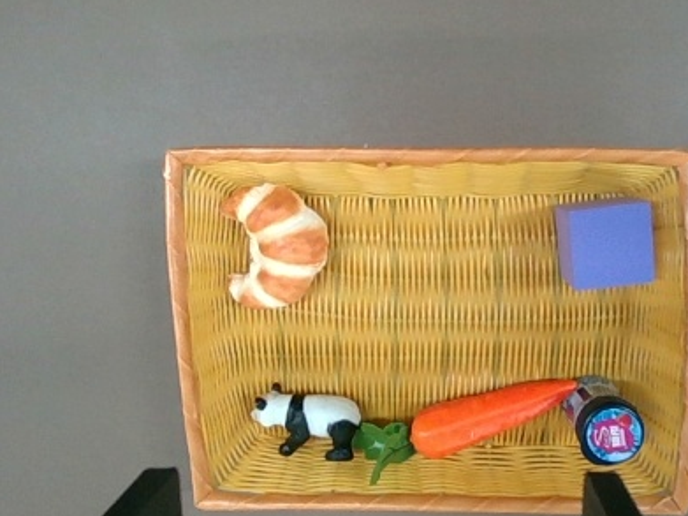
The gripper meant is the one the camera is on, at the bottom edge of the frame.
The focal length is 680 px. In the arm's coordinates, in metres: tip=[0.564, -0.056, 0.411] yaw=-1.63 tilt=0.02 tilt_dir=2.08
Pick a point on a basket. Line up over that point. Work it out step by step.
Basket: pixel (440, 298)
Going straight down, the gripper lands at: (421, 279)
Gap right in the image ≈ 0.016 m
Gap up in the image ≈ -0.016 m
Image right, in the arm's axes = (cos(yaw), sin(yaw)) = (cos(-1.63), sin(-1.63)) = (-0.059, -0.998)
Image up, in the arm's axes = (-sin(yaw), cos(yaw)) = (0.998, -0.059)
Move = gap right * image right + gap up * image up = 0.016 * (-0.059, -0.998) + (-0.016) * (0.998, -0.059) = (-0.017, -0.015) m
New position = tip + move = (0.564, -0.056) + (-0.017, -0.015) = (0.547, -0.071) m
Distance to move = sqrt((-0.017)^2 + (-0.015)^2) = 0.023 m
Already lined up (within 0.02 m)? 0.023 >= 0.02, so no
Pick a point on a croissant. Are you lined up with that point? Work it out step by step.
Croissant: pixel (287, 233)
Going straight down, the gripper lands at: (421, 279)
Gap right in the image ≈ -0.101 m
Gap up in the image ≈ 0.044 m
Image right, in the arm's axes = (cos(yaw), sin(yaw)) = (cos(-1.63), sin(-1.63)) = (-0.059, -0.998)
Image up, in the arm's axes = (-sin(yaw), cos(yaw)) = (0.998, -0.059)
Move = gap right * image right + gap up * image up = -0.101 * (-0.059, -0.998) + 0.044 * (0.998, -0.059) = (0.050, 0.098) m
New position = tip + move = (0.564, -0.056) + (0.050, 0.098) = (0.614, 0.042) m
Distance to move = sqrt(0.050^2 + 0.098^2) = 0.110 m
Lined up (within 0.02 m)? 0.110 >= 0.02, so no
